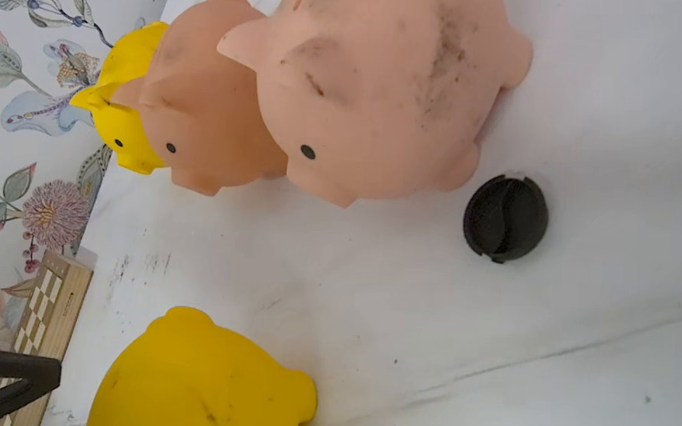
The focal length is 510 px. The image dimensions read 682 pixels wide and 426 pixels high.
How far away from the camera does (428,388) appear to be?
228 millimetres

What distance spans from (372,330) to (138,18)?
26.20 inches

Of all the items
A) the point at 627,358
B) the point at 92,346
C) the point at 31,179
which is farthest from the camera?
the point at 31,179

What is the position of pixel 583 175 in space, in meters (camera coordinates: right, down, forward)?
(0.094, -0.013, 0.213)

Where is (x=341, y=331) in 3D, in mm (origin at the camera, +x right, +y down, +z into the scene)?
(-1, 59, 273)

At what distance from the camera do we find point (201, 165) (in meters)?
0.303

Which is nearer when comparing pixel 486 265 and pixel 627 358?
pixel 627 358

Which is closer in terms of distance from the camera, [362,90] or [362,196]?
[362,90]

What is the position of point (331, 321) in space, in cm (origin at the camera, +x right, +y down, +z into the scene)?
(-0.7, 5.6, 28.1)

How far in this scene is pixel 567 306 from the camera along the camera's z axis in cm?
20.0

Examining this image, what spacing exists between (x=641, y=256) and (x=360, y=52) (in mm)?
119

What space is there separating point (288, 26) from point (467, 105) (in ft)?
0.250

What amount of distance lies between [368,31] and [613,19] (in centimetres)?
10.9

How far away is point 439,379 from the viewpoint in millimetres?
225

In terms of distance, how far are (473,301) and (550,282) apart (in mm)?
33

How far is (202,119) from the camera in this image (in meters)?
0.288

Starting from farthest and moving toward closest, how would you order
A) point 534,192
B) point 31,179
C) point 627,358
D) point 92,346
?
point 31,179, point 92,346, point 534,192, point 627,358

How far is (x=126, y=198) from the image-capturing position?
1.859ft

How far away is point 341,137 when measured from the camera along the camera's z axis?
19.7 cm

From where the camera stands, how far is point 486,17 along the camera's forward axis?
20.6 cm

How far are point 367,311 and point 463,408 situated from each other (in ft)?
0.227

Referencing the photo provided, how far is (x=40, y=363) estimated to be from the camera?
20.9 centimetres

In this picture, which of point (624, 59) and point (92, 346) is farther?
point (92, 346)
